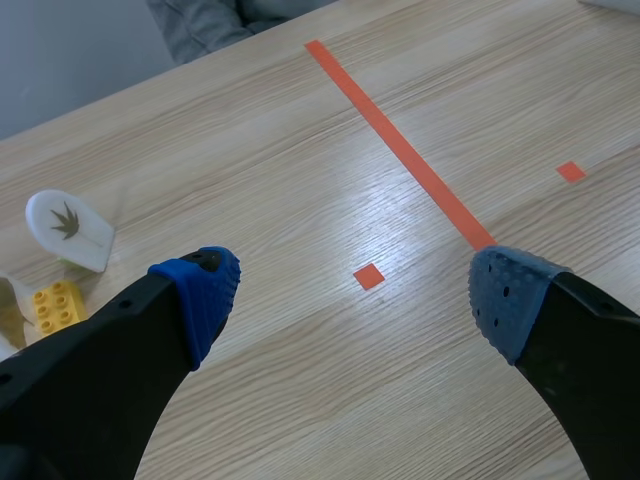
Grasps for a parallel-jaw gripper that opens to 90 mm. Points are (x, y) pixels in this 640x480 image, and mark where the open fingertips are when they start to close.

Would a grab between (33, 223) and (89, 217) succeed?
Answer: Yes

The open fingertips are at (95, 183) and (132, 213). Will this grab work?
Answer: No

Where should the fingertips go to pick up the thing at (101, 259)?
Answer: [[39, 263], [78, 186]]

